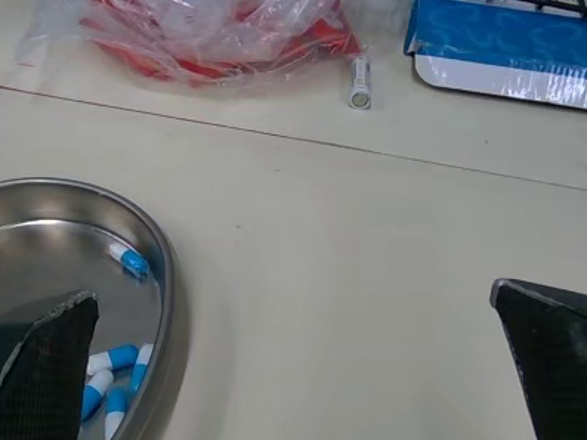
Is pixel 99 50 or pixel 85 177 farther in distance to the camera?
pixel 99 50

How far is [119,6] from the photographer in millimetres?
362

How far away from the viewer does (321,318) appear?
0.238 meters

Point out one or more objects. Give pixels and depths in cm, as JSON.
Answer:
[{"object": "syringe", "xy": [361, 80], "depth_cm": 38.0}]

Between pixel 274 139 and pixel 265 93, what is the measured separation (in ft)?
0.173

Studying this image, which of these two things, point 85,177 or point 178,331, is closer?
point 178,331

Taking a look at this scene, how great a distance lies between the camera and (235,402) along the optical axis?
20.2 cm

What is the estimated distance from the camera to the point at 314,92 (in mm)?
387

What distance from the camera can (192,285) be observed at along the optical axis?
242mm

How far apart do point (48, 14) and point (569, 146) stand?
0.346m

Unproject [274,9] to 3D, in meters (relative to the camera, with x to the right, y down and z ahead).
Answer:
(-0.012, -0.118, 0.336)

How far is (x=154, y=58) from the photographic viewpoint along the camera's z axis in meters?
0.356

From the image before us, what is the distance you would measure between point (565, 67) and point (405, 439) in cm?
29.3

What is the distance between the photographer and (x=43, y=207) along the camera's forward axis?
254 mm

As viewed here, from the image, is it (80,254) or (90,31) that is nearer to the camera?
(80,254)

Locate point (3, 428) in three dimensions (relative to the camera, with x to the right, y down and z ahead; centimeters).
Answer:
(-3.2, 2.3, 6.0)

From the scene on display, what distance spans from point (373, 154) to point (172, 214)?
0.413 ft

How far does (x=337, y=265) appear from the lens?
263 mm
